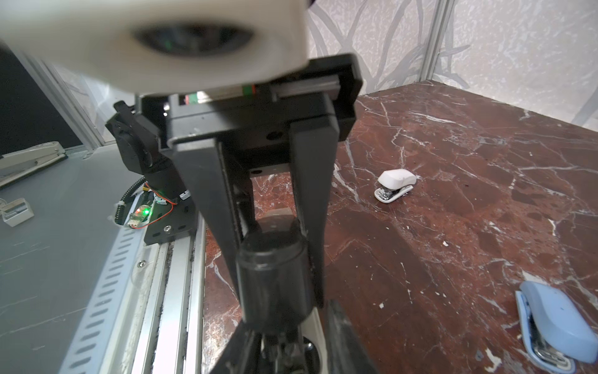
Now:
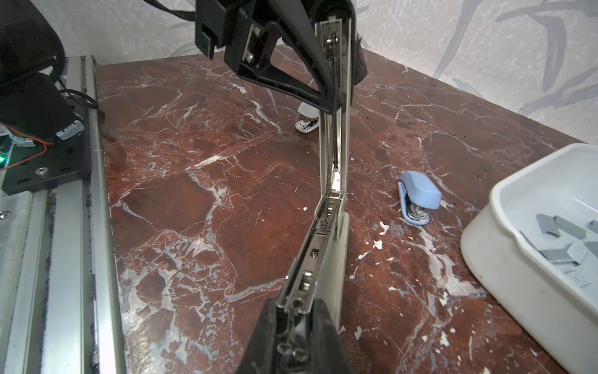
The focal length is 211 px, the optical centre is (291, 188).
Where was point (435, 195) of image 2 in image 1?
[586, 343]
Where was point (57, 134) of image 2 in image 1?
[180, 195]
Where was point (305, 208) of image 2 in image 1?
[381, 305]
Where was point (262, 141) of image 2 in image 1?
[338, 210]
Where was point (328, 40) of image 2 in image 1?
moved
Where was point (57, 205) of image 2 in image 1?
[172, 257]
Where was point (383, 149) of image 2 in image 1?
[491, 234]
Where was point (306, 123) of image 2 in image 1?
[386, 192]
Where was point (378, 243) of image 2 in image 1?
out of view
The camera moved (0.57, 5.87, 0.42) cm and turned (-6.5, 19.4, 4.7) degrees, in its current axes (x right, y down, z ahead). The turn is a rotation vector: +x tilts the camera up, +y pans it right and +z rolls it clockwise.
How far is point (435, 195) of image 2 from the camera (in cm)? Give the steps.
Match in image 1: (586, 343)
Lens distortion: small, but non-square pixels can throw off triangulation
Estimated depth ≈ 21.2 cm
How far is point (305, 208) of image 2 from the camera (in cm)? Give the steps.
Match in image 1: (381, 305)
Lens distortion: small, but non-square pixels can throw off triangulation
Estimated depth ≈ 23.9 cm
